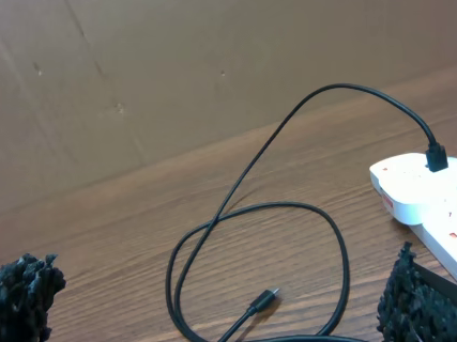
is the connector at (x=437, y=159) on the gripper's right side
yes
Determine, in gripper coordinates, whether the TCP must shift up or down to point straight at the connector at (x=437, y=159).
down
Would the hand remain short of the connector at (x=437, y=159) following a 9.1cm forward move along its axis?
yes
